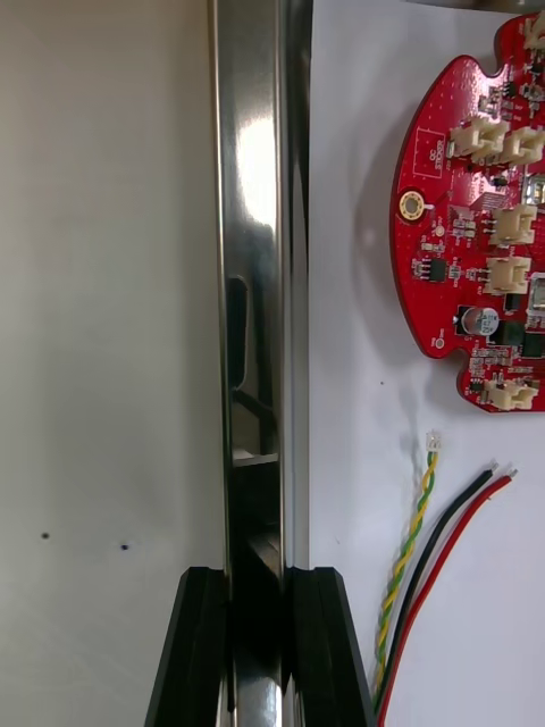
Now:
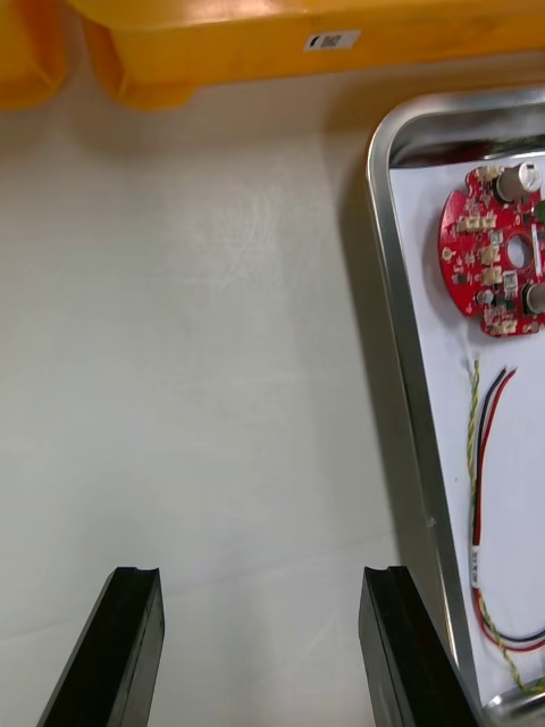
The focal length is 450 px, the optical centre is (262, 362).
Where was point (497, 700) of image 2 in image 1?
out of view
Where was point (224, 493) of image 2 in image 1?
out of view
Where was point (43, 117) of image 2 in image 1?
out of view
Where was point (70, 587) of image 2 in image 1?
out of view
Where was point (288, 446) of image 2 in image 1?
out of view
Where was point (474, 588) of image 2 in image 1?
out of view
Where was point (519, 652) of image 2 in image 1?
out of view
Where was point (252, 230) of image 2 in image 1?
out of view
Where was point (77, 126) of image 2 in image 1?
out of view
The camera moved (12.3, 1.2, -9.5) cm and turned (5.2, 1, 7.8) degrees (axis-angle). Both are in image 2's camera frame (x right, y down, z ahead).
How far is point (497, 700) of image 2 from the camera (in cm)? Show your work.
Same point in image 1: out of view, so can't triangulate
Depth ≈ 25.2 cm
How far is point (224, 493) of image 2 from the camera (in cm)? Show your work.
Same point in image 1: out of view, so can't triangulate
Depth ≈ 22.3 cm
